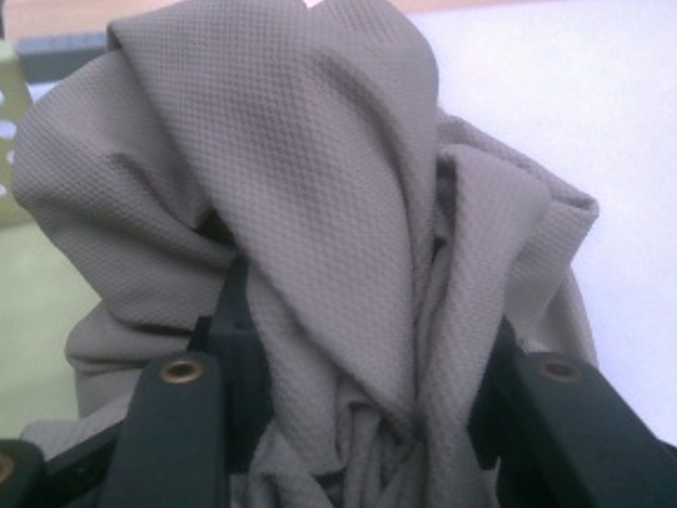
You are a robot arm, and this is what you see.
(1) Next, the distance between the surface at (404, 159) and the taupe cloth @ (312, 211).
Solution: About 18 millimetres
(2) Would you say the surface at (142, 119) is behind the surface at (1, 72), depth-wise, from the camera's view? Reply YES or NO.
Solution: NO
(3) Guess how far the taupe cloth @ (312, 211) is from the lens.
Solution: About 80 millimetres
(4) So which is further, the surface at (605, 334) or the surface at (539, 367)?
Solution: The surface at (605, 334)
(5) What depth would a depth sensor at the camera report for the surface at (277, 407)?
Solution: About 79 millimetres
